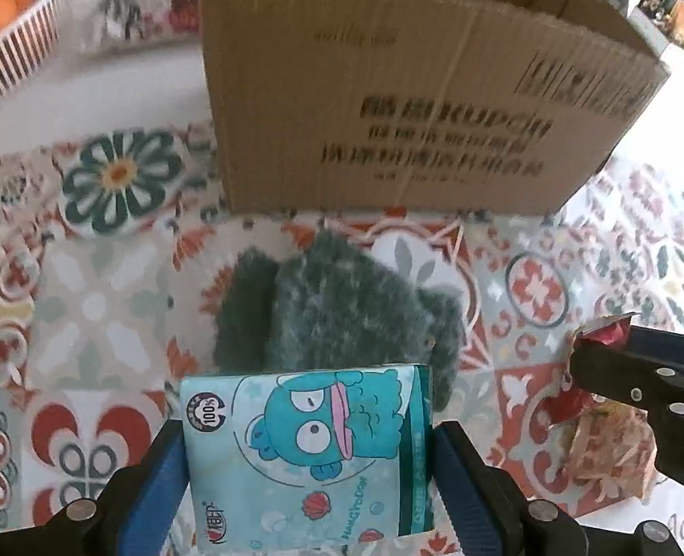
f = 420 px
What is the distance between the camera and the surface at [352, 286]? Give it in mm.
213 millimeters.

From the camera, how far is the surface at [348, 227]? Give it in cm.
26.3 centimeters.

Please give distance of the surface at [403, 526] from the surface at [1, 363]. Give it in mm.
248 millimeters.

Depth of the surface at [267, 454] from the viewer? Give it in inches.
4.1 inches.

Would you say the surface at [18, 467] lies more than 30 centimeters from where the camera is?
No.

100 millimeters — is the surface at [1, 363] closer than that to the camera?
No.

